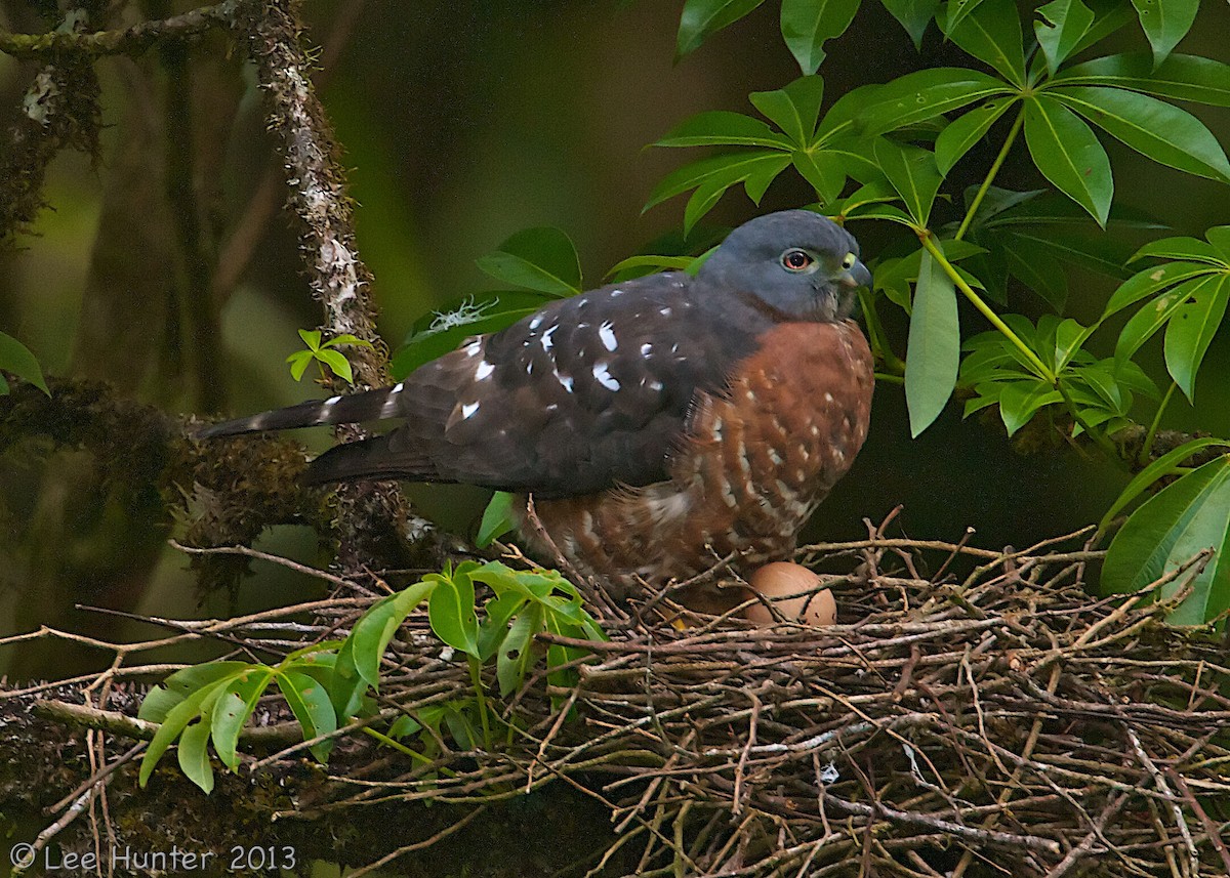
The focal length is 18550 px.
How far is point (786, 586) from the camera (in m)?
7.91
